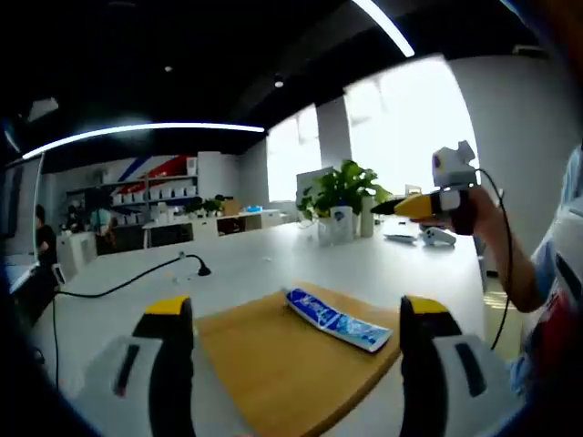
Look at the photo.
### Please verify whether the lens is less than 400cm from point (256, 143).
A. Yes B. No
B

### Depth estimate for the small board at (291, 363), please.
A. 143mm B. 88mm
A

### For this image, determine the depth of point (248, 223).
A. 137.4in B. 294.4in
A

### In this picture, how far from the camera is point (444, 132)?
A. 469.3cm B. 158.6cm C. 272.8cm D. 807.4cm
B

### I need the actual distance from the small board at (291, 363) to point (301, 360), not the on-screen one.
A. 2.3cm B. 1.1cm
B

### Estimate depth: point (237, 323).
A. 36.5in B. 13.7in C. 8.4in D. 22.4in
C

